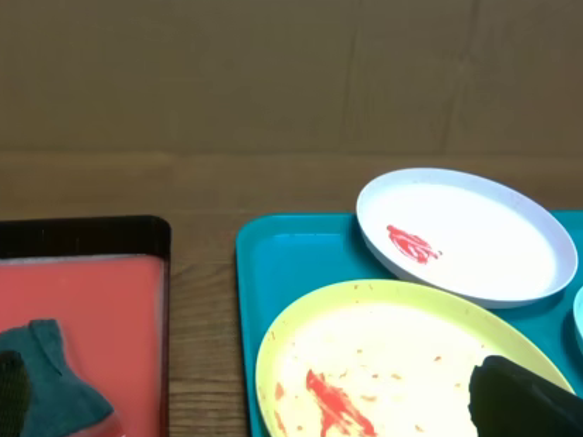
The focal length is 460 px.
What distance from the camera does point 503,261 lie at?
42.1 centimetres

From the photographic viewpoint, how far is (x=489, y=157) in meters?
0.65

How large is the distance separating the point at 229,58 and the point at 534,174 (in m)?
0.41

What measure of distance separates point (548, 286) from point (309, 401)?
0.730 feet

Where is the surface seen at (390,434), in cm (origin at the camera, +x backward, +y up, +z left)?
(-27.0, -12.5, -5.6)

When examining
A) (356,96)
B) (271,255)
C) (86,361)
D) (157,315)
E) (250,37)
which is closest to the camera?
(86,361)

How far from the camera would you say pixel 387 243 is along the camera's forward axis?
42.0cm

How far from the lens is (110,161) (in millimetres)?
566

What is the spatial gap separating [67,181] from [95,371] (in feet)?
0.99

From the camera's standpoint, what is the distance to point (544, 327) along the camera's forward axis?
1.188ft

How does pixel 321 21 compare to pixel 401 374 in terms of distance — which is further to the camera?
pixel 321 21

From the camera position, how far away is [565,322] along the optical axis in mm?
371

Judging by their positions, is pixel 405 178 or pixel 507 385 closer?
pixel 507 385

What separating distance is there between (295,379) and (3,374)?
0.23 metres

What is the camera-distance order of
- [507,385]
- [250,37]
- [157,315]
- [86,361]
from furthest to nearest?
[250,37] > [157,315] > [86,361] > [507,385]

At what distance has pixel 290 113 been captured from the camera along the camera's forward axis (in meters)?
0.60

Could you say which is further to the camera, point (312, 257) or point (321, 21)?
point (321, 21)

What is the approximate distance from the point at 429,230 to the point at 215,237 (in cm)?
20.4

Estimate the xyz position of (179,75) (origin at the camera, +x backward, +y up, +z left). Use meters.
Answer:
(-0.562, 0.180, 0.140)

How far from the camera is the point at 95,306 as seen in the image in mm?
335

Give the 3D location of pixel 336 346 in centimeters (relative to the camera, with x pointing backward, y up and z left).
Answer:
(-32.4, -8.9, -3.1)

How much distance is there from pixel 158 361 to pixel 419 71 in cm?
48.2

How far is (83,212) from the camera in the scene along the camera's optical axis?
1.502 feet
